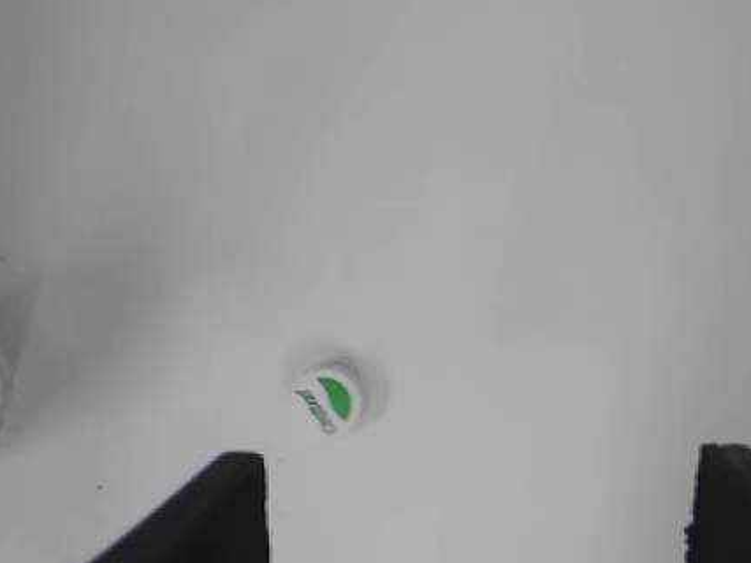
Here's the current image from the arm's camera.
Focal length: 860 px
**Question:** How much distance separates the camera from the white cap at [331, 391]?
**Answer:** Looks like 361 mm.

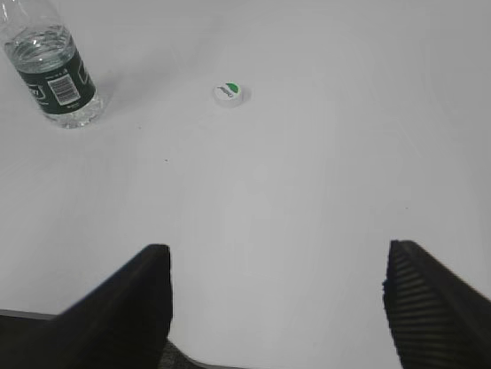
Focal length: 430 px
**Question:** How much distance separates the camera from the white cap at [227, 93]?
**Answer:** Looks like 497 mm.

